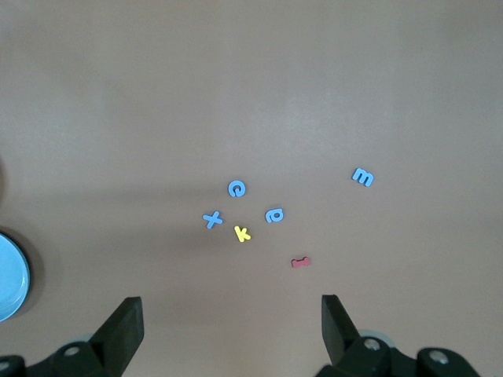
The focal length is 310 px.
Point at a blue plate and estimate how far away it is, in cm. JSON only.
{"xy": [14, 271], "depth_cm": 59.7}
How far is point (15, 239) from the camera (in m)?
0.596
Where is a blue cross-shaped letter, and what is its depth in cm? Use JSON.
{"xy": [212, 219], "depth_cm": 58.4}
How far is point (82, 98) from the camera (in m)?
0.562
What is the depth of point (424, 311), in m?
0.609
